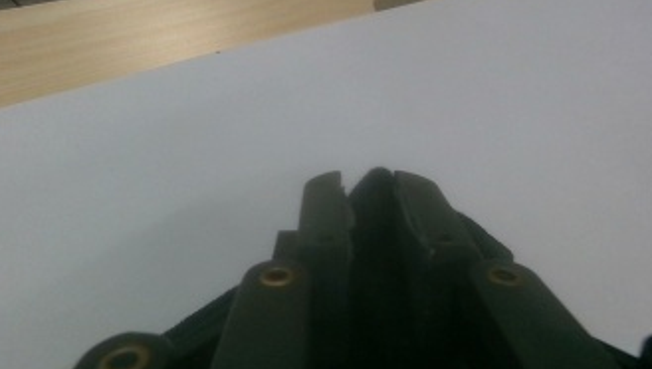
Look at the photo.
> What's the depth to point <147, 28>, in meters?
approx. 0.251 m
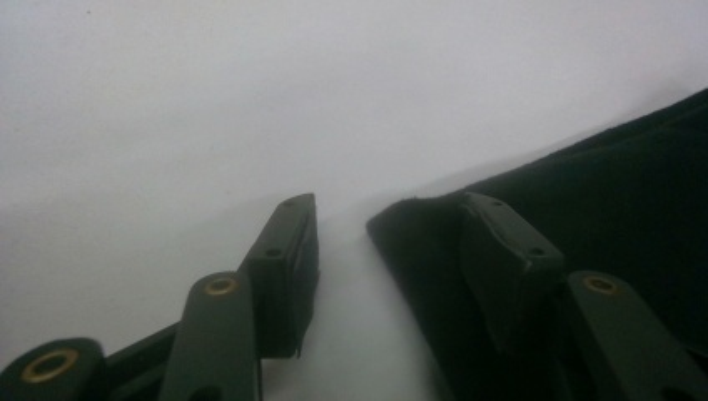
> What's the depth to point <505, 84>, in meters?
approx. 0.158 m
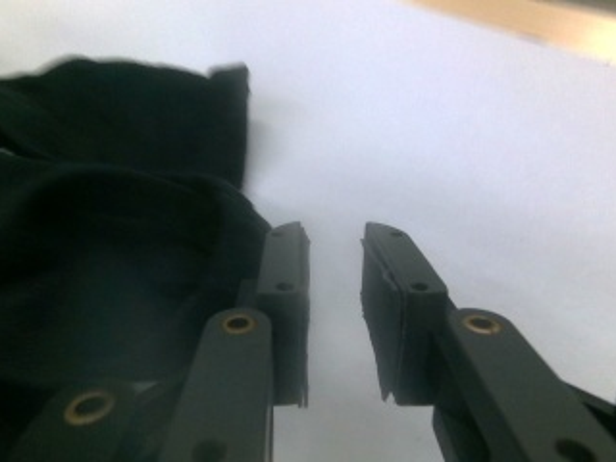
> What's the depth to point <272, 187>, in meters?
approx. 0.188 m
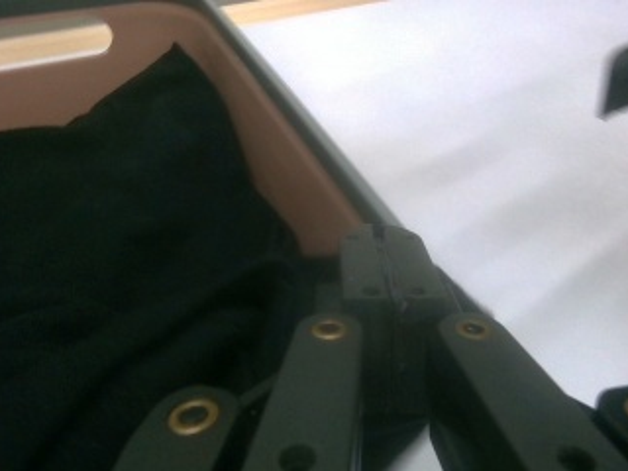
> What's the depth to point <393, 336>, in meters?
approx. 0.080 m
